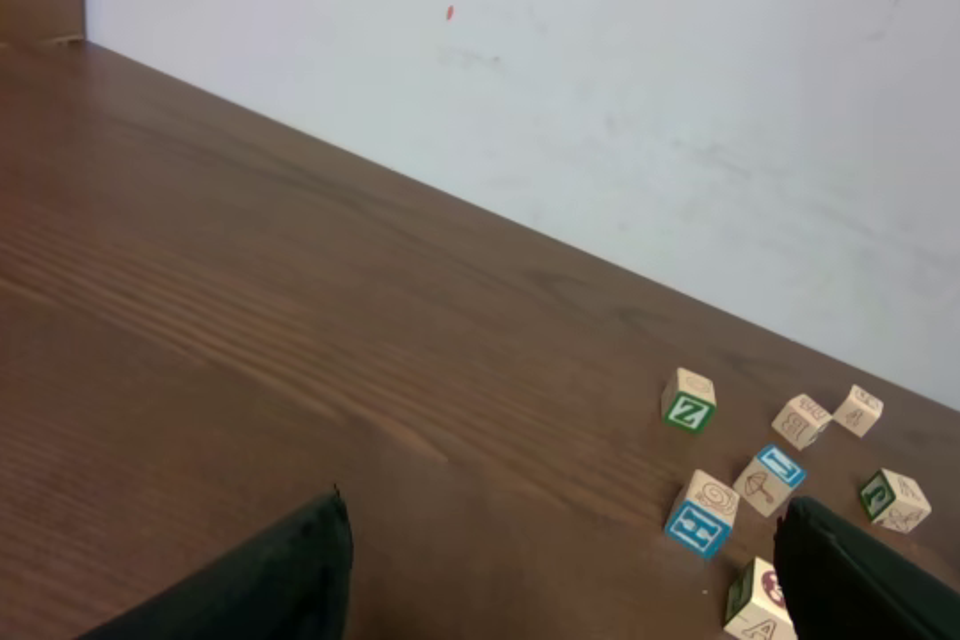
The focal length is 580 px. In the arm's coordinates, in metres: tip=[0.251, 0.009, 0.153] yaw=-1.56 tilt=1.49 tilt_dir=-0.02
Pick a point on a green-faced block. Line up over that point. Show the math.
Green-faced block: at (692, 400)
Spot straight below the gripper: below the picture
Error right in the picture ≈ 0.154 m
Error up in the picture ≈ 0.259 m
Picture right, in the arm's axes = (cos(yaw), sin(yaw)) = (cos(-1.56), sin(-1.56)) = (0.011, -1.000)
Picture up, in the arm's axes = (-sin(yaw), cos(yaw)) = (1.000, 0.011)
Move = error right · picture right + error up · picture up = 0.154 · (0.011, -1.000) + 0.259 · (1.000, 0.011) = (0.261, -0.151) m
Target = tip + move = (0.251, 0.009) + (0.261, -0.151) = (0.512, -0.142) m
Distance to move = √(0.261² + (-0.151)²) = 0.302 m
Lined up before moving (within 0.02 m)? 0.302 ≥ 0.02, so no
